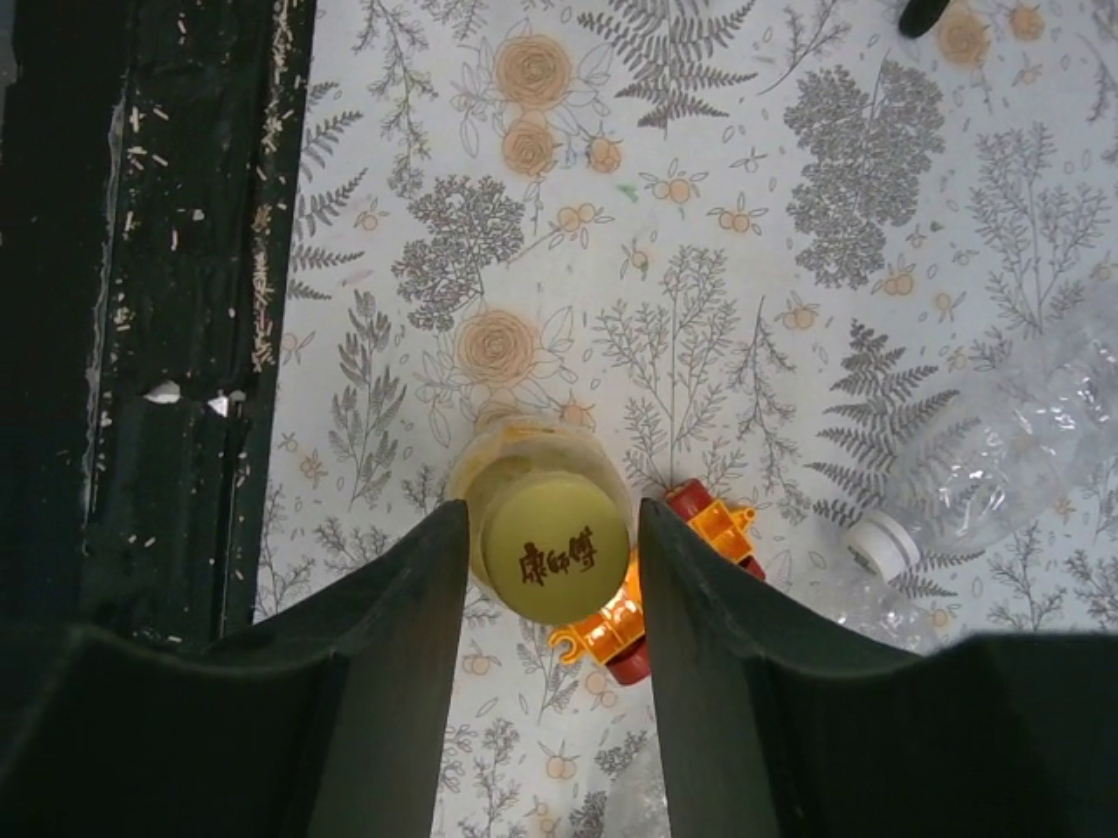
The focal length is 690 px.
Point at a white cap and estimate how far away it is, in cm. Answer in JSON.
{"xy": [879, 542], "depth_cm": 32.1}
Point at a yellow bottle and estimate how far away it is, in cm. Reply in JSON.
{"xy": [545, 496], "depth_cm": 13.5}
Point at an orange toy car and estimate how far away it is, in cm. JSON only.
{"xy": [612, 636], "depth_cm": 33.2}
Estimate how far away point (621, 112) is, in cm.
36.0
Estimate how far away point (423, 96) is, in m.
0.352
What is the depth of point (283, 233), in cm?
35.0
